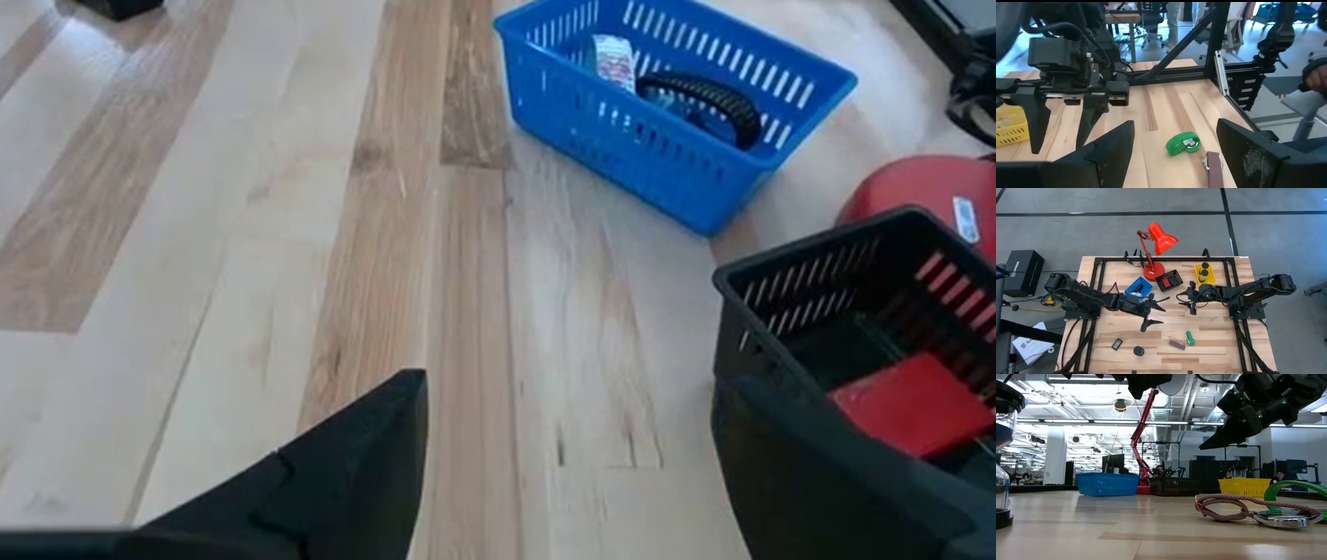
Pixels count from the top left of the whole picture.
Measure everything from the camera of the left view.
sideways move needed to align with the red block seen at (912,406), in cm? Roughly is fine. Roughly 14 cm right.
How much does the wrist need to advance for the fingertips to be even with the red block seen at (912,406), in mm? 120 mm forward.
